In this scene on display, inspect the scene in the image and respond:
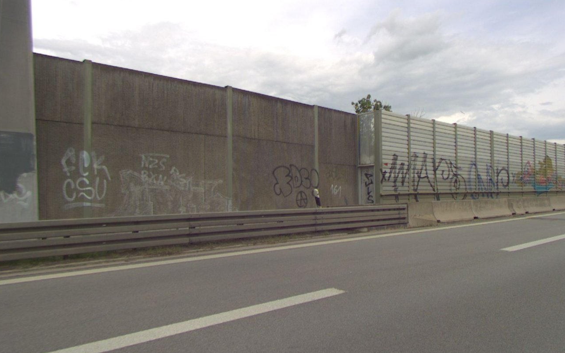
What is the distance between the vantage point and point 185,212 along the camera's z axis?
11.8 metres

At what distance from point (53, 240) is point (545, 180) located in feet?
94.7

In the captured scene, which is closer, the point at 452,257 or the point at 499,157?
the point at 452,257

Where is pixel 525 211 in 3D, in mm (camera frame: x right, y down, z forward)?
(12054, 1658, 21557)

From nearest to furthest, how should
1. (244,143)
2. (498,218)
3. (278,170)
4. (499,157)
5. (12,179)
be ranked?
(12,179) < (244,143) < (278,170) < (498,218) < (499,157)

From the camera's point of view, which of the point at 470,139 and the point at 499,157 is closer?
the point at 470,139

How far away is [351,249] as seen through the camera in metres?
10.0

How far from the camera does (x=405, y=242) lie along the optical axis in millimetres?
11105

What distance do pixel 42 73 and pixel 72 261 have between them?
4199 mm

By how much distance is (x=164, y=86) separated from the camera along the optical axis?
37.8 ft

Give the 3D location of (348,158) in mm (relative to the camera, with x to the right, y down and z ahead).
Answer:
(2536, -683, 16879)

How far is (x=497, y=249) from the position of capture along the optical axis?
32.4 feet

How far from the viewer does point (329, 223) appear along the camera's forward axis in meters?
12.8

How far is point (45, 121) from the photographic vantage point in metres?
9.62

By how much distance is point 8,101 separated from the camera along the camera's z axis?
8556 millimetres

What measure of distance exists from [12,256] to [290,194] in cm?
861

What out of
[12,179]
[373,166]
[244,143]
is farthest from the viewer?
[373,166]

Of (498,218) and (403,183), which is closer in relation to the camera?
(403,183)

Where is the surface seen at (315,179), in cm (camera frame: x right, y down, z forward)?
(118, 11, 1555)

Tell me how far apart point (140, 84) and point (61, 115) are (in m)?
2.09

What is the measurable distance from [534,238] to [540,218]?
8.28 metres

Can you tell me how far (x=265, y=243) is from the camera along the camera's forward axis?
36.0 feet

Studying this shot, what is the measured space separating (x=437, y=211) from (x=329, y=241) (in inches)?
273
